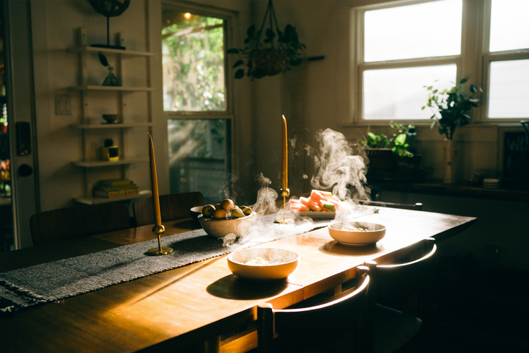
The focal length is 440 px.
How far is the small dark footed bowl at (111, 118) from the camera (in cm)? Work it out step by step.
Edge pixels: (102, 116), (119, 116)
True size ≈ 12.2 cm
Size in pixels = 119 − 102 = 17 px
Distance = focal length × true size ÷ size in pixels = 440 × 12.2 ÷ 17 = 315.8 cm
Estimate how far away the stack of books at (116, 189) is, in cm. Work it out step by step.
Edge pixels: (92, 190), (139, 186)
True size ≈ 34.1 cm
Size in pixels = √((139 − 92)² + (190 − 186)²) = 47 px
Distance = focal length × true size ÷ size in pixels = 440 × 34.1 ÷ 47 = 319.2 cm
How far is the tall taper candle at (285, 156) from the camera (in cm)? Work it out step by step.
Edge pixels: (284, 115), (284, 197)
True size ≈ 34.7 cm
Size in pixels = 197 − 115 = 82 px
Distance = focal length × true size ÷ size in pixels = 440 × 34.7 ÷ 82 = 186.2 cm
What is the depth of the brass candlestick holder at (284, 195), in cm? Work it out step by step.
Edge pixels: (284, 188), (290, 223)
True size ≈ 16.8 cm
Size in pixels = √((290 − 284)² + (223 − 188)²) = 36 px
Distance = focal length × true size ÷ size in pixels = 440 × 16.8 ÷ 36 = 205.3 cm
